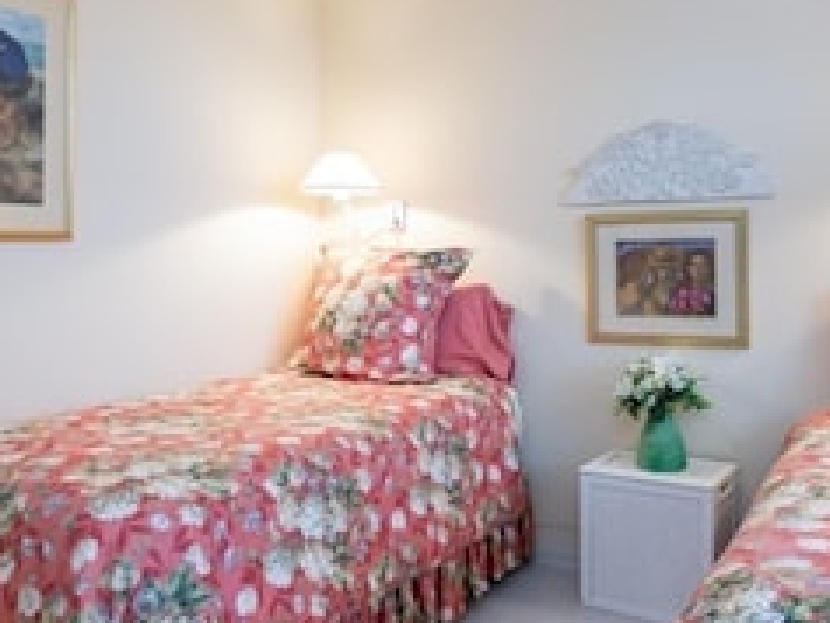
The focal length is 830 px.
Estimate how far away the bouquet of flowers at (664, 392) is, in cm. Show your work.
Opposite edges: (615, 401), (711, 402)
Physical size ≈ 32.3 cm
Size in the image = √((711 - 615)² + (402 - 401)²) = 96 px
Distance = focal length × physical size / size in the image = 830 × 32.3 / 96 = 279.3 cm
